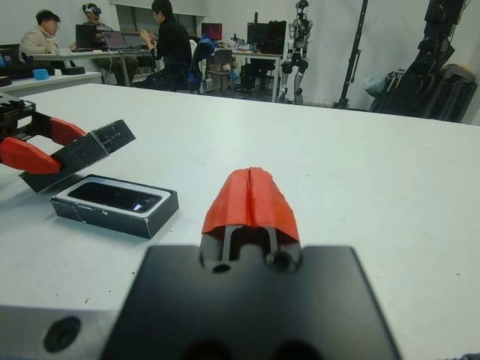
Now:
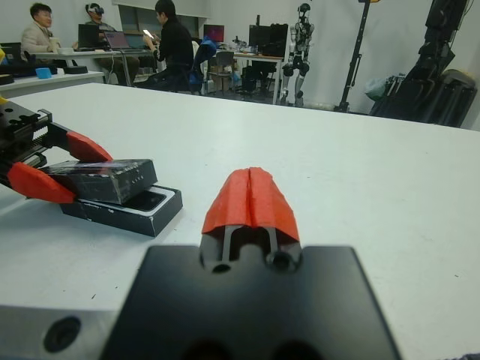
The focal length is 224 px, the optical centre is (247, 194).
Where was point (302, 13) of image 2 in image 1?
[300, 10]
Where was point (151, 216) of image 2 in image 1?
[146, 217]
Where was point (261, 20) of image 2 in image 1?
[259, 18]
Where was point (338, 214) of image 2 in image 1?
[337, 213]
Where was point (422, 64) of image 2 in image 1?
[422, 59]
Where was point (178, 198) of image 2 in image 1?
[174, 199]
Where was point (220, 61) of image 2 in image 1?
[219, 59]
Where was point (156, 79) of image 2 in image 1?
[154, 78]
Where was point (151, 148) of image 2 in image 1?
[148, 148]
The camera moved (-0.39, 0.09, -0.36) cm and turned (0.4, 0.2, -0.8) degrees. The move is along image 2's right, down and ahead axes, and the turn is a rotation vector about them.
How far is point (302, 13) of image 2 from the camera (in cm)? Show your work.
Same point in image 1: (300, 10)
Lens distortion: small
Corrected for the turn = (300, 10) rotated by (-0.4, -0.2, 0.8) degrees = (301, 14)
Shift in x = 301 - 302 = -1 px, too small to triangulate
Estimated depth ≈ 246.7 cm
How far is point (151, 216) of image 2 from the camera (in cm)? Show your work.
Same point in image 1: (146, 217)
Lens distortion: small
Corrected for the turn = (146, 217) rotated by (-0.4, -0.2, 0.8) degrees = (145, 217)
Shift in x = 145 - 151 = -6 px, too small to triangulate
Estimated depth ≈ 19.0 cm
